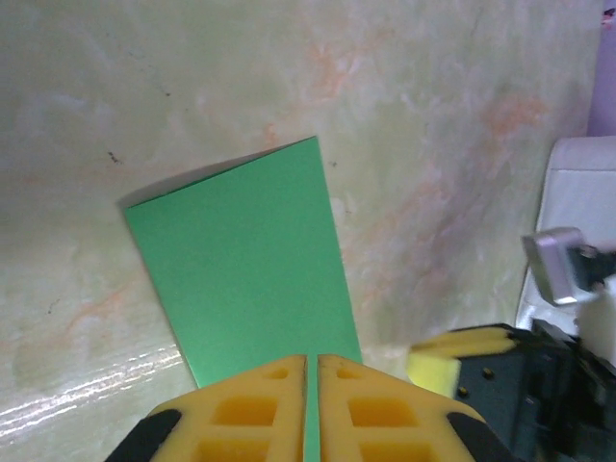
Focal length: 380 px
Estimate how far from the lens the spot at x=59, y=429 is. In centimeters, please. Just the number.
12.8
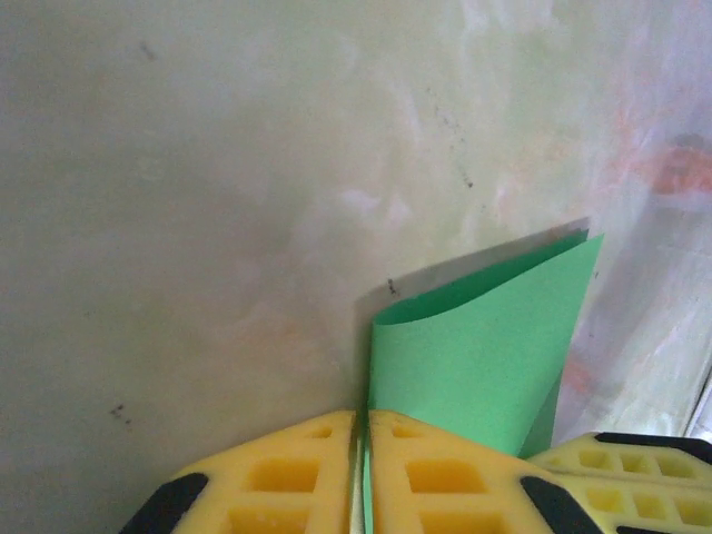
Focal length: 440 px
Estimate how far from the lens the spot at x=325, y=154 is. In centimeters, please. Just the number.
7.2
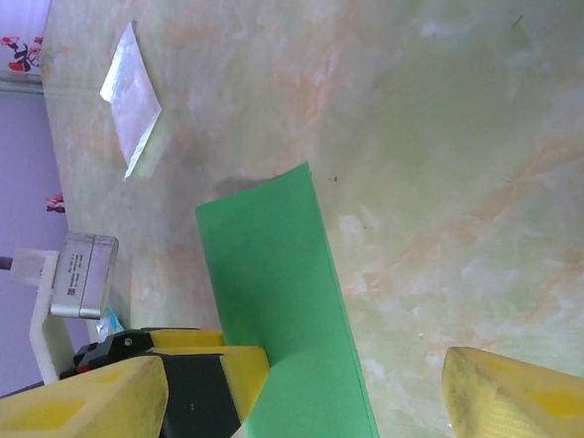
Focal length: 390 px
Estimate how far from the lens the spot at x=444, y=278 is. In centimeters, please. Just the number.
14.9
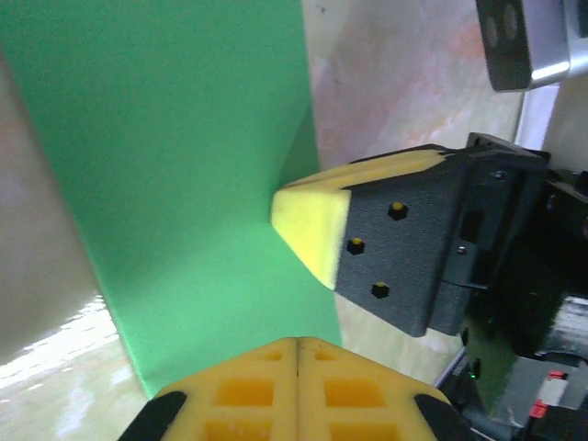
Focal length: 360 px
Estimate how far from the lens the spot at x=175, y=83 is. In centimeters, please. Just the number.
10.5
